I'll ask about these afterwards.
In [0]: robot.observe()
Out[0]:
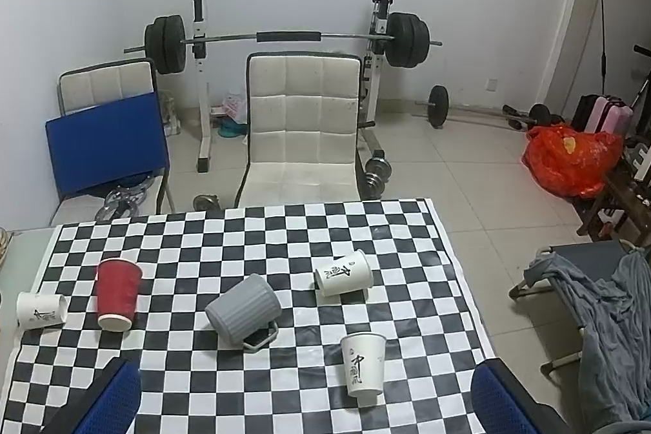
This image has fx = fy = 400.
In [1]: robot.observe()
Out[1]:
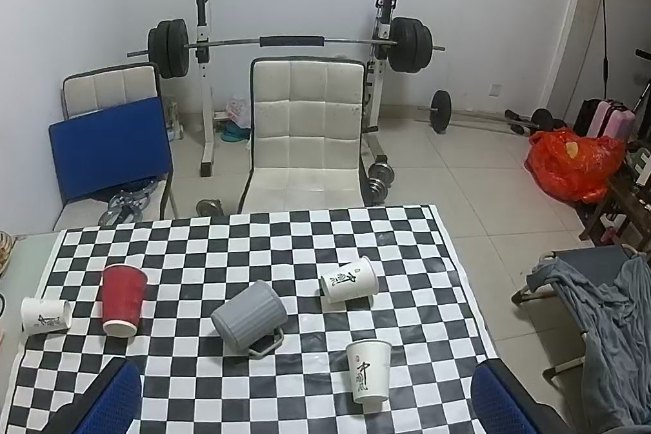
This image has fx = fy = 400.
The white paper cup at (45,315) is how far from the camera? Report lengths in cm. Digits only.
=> 61.3
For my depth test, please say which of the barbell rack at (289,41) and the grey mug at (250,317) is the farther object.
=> barbell rack
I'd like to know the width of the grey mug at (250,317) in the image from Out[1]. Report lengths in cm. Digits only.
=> 11.5
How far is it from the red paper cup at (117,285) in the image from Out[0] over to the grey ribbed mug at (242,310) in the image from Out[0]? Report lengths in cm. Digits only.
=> 23.5
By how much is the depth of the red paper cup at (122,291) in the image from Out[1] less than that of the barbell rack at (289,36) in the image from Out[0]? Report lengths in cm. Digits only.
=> 124.4
